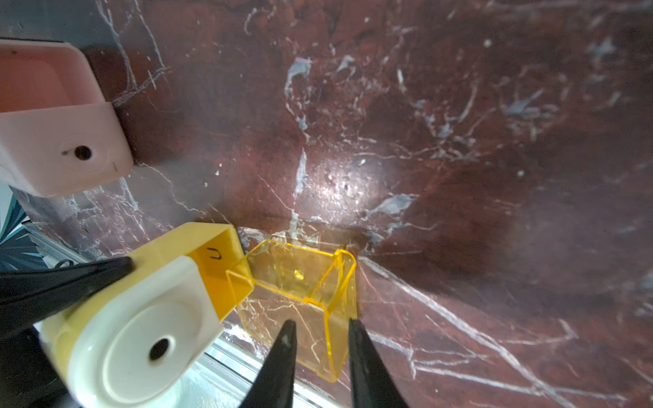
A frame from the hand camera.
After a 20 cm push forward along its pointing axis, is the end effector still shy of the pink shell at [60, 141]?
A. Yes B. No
B.

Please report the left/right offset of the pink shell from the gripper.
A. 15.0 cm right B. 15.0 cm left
B.

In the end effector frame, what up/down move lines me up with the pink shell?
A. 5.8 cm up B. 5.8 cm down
A.

